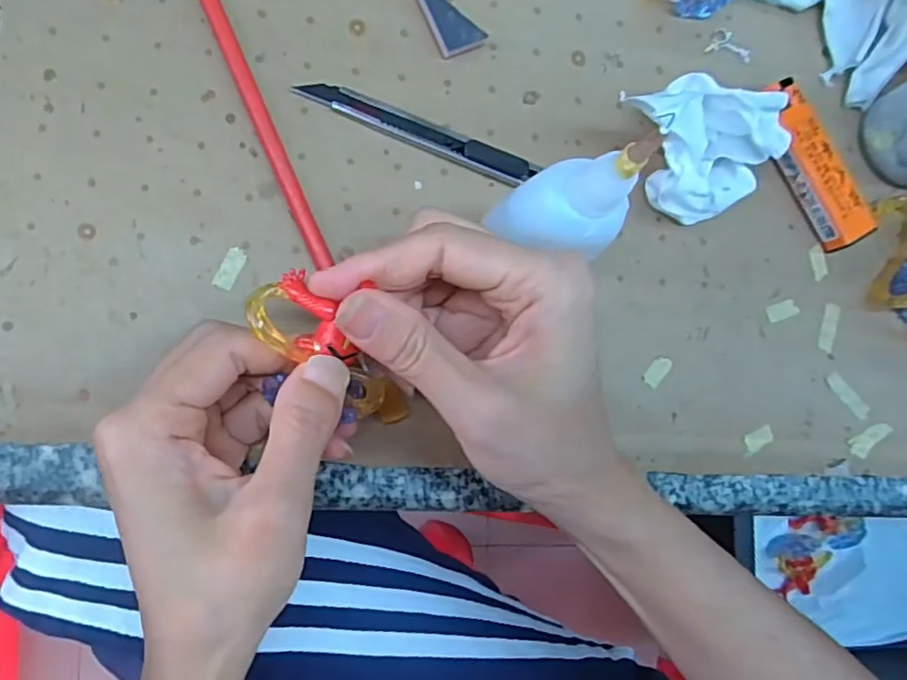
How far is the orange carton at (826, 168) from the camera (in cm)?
28.5
